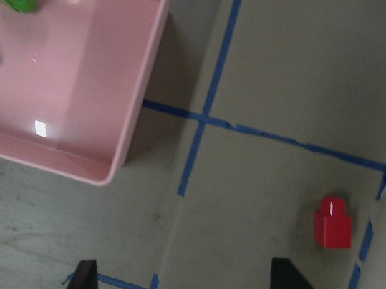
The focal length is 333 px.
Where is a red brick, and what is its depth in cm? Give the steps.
Location: (334, 224)
Endpoints: (333, 196), (333, 248)
Apparent size = 248 − 196 = 52 px
Actual size ≈ 6.0 cm
Depth = focal length × actual size / apparent size = 333 × 6.0 / 52 = 38.4 cm
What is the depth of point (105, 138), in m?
0.434
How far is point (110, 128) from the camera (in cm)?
43.3
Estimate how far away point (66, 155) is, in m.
0.424
